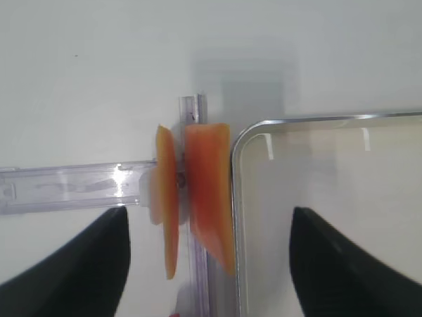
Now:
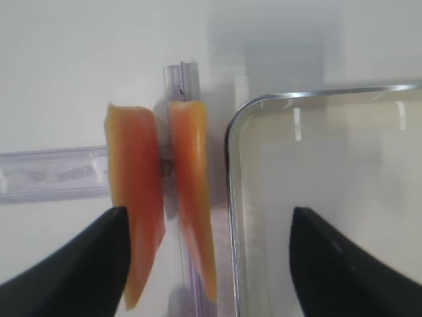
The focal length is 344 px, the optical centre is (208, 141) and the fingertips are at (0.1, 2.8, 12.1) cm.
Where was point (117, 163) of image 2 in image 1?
[164, 173]
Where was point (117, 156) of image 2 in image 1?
[164, 167]
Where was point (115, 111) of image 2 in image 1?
[165, 130]
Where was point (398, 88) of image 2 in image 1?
[361, 117]
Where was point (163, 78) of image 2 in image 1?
[178, 107]
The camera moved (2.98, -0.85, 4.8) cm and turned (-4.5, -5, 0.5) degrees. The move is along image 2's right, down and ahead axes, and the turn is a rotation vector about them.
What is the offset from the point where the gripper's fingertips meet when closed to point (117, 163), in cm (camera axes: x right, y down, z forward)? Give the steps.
Same point in image 1: (164, 173)
Lens distortion: small
With the camera's turn undone = (164, 173) rotated by (4.5, 5, -0.5) degrees = (195, 146)
Parallax in x = 195 - 117 = 78 px
Pixels from centre = 195 - 208 = -13 px
Depth = (focal length · move right - pixels from centre · move ahead) / parallax = (344 · 2.98 - (-13) · 4.8) / 78 = (1025.12 - (-62.4)) / 78 = 1087.52 / 78 = 13.9 cm
Right of the camera = (x - centre x) · depth / focal length = (117 - 208) · 13.9 / 344 = -3.7 cm
Down from the camera = (y - centre y) · depth / focal length = (163 - 141) · 13.9 / 344 = 0.9 cm
From the fingertips = (right, down, depth) - fingertips = (-3.7, 0.9, 13.9) - (0.1, 2.8, 12.1) = (-3.8, -1.9, 1.8) cm
Would the fingertips close on that exact spot? no
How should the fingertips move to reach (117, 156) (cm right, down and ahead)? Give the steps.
Same point in image 1: (164, 167)
Lens distortion: small
With the camera's turn undone = (164, 167) rotated by (4.5, 5, -0.5) degrees = (194, 140)
Parallax in x = 194 - 117 = 77 px
Pixels from centre = 194 - 208 = -14 px
Depth = (focal length · move right - pixels from centre · move ahead) / parallax = (344 · 2.98 - (-14) · 4.8) / 77 = (1025.12 - (-67.2)) / 77 = 1092.32 / 77 = 14.2 cm
Right of the camera = (x - centre x) · depth / focal length = (117 - 208) · 14.2 / 344 = -3.8 cm
Down from the camera = (y - centre y) · depth / focal length = (156 - 141) · 14.2 / 344 = 0.6 cm
From the fingertips = (right, down, depth) - fingertips = (-3.8, 0.6, 14.2) - (0.1, 2.8, 12.1) = (-3.9, -2.2, 2.1) cm
Would the fingertips close on that exact spot? no
